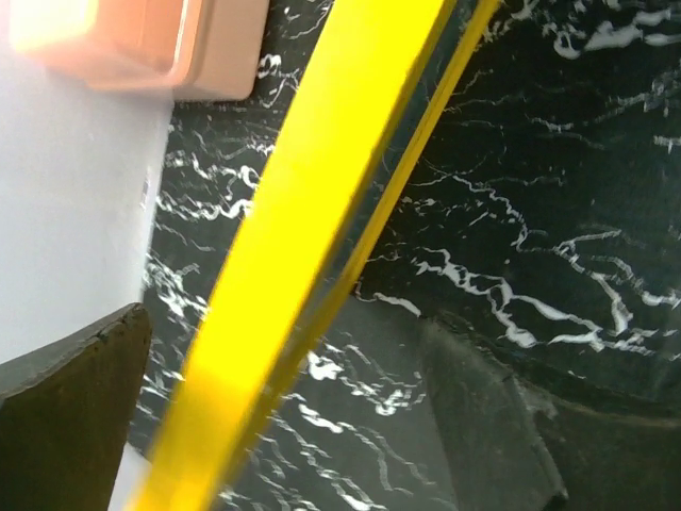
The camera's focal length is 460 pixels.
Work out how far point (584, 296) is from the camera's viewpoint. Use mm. It's 341 millimetres away.
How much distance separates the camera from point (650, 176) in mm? Close to 324 millimetres.
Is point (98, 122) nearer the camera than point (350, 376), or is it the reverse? Point (350, 376) is closest.
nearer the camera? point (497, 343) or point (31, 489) I'd say point (31, 489).
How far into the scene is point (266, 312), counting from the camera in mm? 134 millimetres.
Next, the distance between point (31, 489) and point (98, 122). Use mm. ~616 millimetres
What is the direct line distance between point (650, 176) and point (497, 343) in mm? Somewhere around 153 millimetres.
